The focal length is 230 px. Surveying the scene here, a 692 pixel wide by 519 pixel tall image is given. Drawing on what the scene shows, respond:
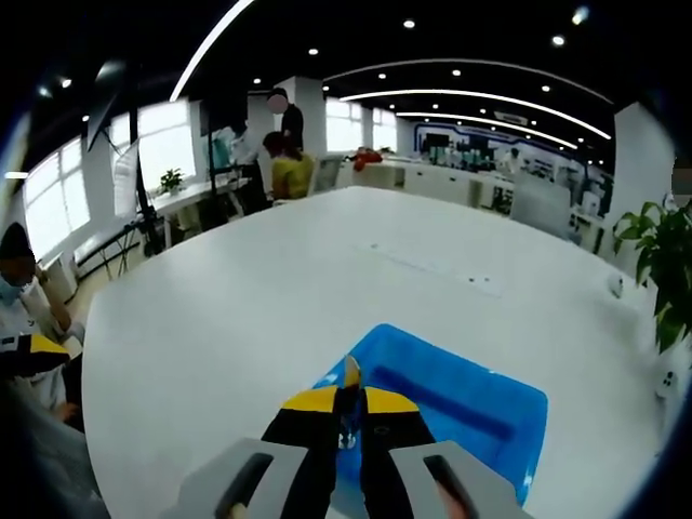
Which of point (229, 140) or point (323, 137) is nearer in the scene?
point (229, 140)

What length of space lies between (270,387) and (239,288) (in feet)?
0.639

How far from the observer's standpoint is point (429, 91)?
316.7 cm

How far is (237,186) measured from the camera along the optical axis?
5.923 feet

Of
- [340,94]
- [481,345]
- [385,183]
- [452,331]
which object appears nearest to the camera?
[481,345]

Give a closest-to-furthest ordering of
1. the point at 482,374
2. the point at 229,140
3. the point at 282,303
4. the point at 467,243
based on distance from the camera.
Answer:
the point at 482,374, the point at 282,303, the point at 467,243, the point at 229,140

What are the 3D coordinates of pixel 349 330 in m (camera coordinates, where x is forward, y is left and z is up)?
(0.261, -0.001, -0.064)

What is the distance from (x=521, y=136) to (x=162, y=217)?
667.6 cm

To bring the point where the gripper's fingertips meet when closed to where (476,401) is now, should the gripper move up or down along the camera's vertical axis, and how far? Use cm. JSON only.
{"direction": "down", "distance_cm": 4.5}

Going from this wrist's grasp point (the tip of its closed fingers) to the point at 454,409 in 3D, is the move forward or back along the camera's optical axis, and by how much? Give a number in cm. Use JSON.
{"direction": "forward", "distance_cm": 3.4}

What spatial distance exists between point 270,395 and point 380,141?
6.378m

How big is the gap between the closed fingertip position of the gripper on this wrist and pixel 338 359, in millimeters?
103

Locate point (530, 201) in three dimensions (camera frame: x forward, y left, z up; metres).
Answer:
(1.009, -1.101, 0.449)

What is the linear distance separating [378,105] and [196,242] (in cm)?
625.3

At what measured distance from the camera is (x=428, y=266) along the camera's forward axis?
38.4 cm

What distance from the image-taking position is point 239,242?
0.492 m

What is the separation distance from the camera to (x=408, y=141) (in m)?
5.466

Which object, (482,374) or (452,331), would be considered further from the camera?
(452,331)

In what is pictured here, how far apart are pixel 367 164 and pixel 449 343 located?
9.394ft

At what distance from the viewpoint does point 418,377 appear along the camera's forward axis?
0.181m

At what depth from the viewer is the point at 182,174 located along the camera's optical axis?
2151 mm

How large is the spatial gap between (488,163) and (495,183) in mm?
2828

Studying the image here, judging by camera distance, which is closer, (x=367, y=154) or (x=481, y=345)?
(x=481, y=345)

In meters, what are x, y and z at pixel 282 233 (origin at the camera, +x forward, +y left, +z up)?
(0.533, 0.162, 0.103)

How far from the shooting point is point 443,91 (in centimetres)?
301.0

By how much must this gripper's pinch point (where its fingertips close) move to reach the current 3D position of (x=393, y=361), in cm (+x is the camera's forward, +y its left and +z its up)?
(6.8, -3.5, -1.6)

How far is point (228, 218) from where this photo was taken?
2082mm
